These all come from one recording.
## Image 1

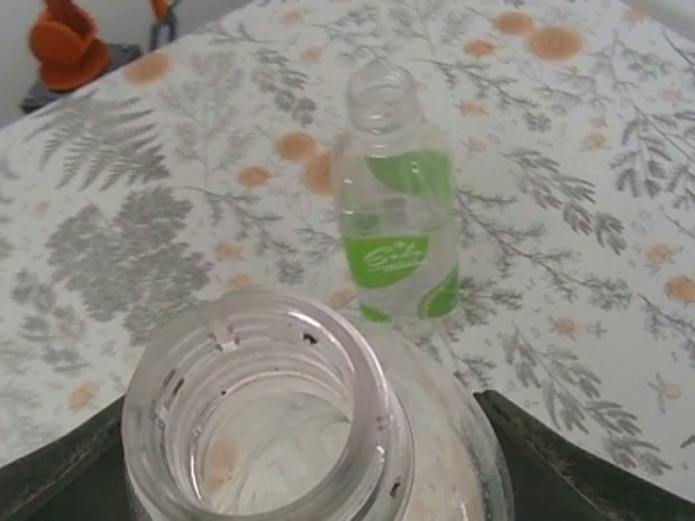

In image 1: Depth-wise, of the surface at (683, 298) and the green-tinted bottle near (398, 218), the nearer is the green-tinted bottle near (398, 218).
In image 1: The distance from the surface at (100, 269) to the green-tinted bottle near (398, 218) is 0.244 m.
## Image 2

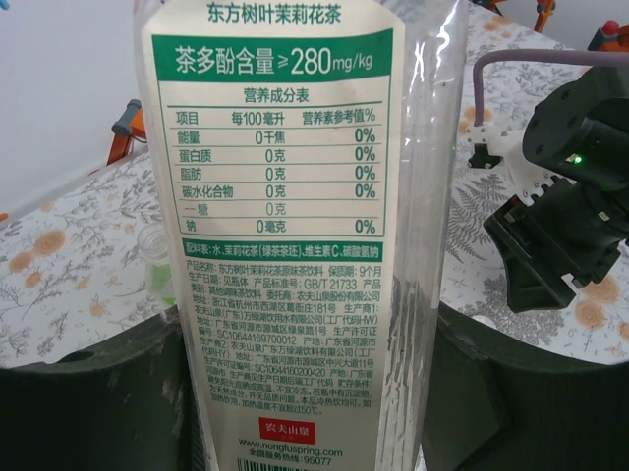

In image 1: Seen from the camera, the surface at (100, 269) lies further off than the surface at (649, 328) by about 0.085 m.
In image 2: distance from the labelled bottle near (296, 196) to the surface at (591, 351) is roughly 0.458 m
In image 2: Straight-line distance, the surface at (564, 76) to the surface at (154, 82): 0.764 m.
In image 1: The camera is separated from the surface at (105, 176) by 0.527 m.
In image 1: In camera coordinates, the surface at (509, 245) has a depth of 0.433 m.
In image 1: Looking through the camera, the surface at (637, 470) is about 0.338 m away.
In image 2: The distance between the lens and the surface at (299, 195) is 0.069 m.
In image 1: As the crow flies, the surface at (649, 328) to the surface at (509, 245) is 0.095 m.
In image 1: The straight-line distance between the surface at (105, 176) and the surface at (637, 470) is 0.412 m.
